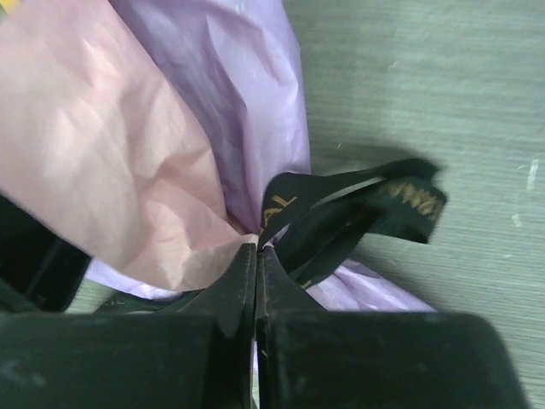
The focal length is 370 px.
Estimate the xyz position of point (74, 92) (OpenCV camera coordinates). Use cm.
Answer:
(-5.7, -3.2, 10.5)

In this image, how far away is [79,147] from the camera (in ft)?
0.345

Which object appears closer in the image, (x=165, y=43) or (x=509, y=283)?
(x=165, y=43)

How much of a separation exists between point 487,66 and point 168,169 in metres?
0.165

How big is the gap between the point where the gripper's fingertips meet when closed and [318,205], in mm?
33

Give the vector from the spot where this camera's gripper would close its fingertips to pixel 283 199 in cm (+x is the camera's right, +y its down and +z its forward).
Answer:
(1.2, -2.2, 0.6)

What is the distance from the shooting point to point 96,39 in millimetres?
112

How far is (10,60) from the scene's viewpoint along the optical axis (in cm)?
9.2

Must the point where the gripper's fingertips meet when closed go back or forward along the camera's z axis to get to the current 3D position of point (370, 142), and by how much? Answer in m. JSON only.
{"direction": "forward", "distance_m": 0.054}

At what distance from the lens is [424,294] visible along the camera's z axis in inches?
9.00

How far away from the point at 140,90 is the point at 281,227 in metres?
0.073

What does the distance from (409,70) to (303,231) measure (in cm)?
10.1

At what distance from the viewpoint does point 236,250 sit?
146 millimetres

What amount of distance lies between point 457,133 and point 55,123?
187 millimetres

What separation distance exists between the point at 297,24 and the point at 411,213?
110 mm

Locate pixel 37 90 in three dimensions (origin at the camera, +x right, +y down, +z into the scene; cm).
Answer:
(-6.3, -3.1, 9.7)

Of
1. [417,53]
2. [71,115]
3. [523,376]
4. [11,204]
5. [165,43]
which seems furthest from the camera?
[523,376]

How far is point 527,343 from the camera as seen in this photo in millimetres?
234

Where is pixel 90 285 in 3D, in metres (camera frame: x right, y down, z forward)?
(-0.123, 0.055, 0.244)

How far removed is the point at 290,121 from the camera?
6.04 inches

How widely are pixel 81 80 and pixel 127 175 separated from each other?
0.031 metres

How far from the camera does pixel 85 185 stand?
10.6 cm

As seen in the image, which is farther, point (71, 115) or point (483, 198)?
point (483, 198)

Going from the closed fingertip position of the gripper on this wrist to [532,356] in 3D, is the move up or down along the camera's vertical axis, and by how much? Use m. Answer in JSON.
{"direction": "down", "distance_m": 0.078}

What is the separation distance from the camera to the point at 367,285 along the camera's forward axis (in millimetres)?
192

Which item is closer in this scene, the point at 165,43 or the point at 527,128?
the point at 165,43

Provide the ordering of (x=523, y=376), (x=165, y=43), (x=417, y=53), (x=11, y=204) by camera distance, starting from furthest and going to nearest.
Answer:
(x=523, y=376) → (x=417, y=53) → (x=165, y=43) → (x=11, y=204)
